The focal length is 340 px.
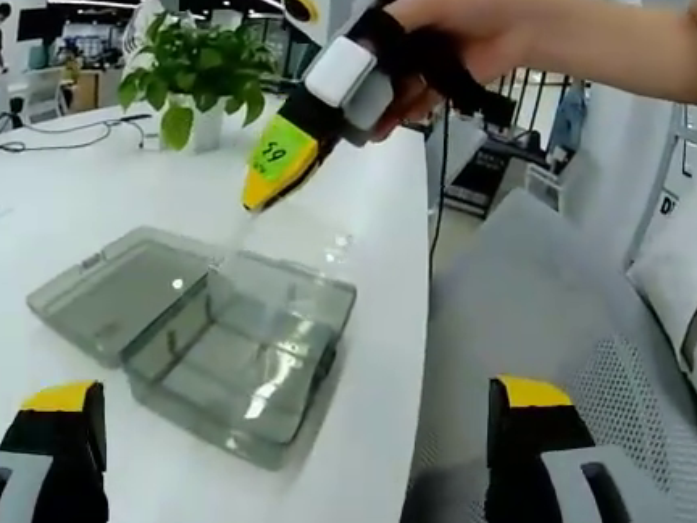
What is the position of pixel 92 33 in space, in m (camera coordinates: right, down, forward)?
(-3.637, -3.369, 3.076)

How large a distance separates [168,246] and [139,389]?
0.172 metres

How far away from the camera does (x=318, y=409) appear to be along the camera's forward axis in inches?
9.03

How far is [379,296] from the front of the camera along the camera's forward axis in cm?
36.6

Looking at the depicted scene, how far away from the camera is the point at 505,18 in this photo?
0.477 ft

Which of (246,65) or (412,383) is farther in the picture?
(246,65)

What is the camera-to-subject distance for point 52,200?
0.350 m

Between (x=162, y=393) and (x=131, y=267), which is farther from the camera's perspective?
(x=131, y=267)

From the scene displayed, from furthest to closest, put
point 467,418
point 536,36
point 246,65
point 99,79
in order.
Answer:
1. point 99,79
2. point 246,65
3. point 467,418
4. point 536,36

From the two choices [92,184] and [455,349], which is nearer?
[455,349]

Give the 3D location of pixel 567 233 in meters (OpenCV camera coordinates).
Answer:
(0.204, -0.021, 0.267)

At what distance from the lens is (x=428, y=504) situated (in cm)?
18.3

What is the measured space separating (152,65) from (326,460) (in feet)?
2.416

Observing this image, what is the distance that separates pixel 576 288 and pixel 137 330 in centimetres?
33.3

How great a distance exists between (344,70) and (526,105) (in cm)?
523.0

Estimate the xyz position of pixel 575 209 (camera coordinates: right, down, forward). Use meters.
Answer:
(1.631, -0.325, 2.010)

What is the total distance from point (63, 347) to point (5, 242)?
0.695 feet

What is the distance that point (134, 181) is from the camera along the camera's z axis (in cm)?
46.3

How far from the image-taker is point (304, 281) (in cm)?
29.2

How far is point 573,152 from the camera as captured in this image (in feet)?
7.089

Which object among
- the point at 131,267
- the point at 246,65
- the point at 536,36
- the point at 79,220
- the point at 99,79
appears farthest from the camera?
the point at 99,79

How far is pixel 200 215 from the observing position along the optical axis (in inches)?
16.65

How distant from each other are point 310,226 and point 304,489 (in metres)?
0.352
